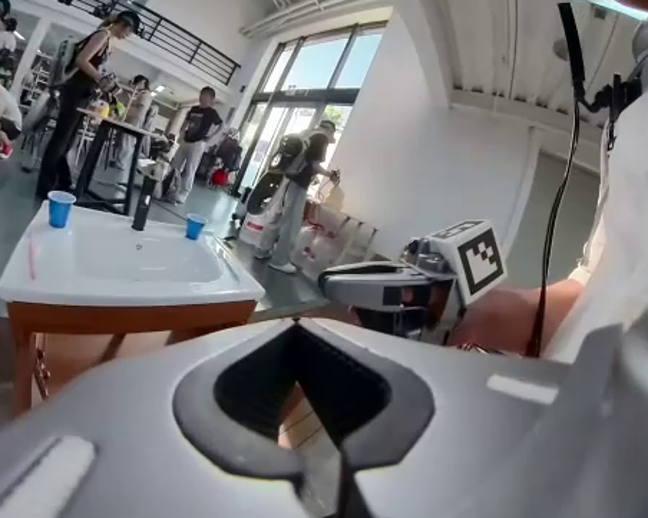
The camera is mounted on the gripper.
(1) Which is closer: the spot at (396, 172), the spot at (472, 241)?
Solution: The spot at (472, 241)
(2) Check the photo: how much farther is the spot at (161, 53) than the spot at (195, 236)?
Solution: Around 2.04 m
(3) How far do you reckon the spot at (161, 53) is from the spot at (195, 236)?
Solution: Around 6.01 m
(4) Say the depth of the spot at (210, 20).
Solution: Around 2.92 m
(5) Depth reading at the spot at (323, 208)?
Solution: Around 2.52 m
(6) Based on this photo, what's the distance between the spot at (210, 20) and the spot at (396, 172)?
Solution: Around 6.19 m
(7) Tell me if the spot at (357, 375) is beyond 0.05 m from the camera.
Solution: Yes
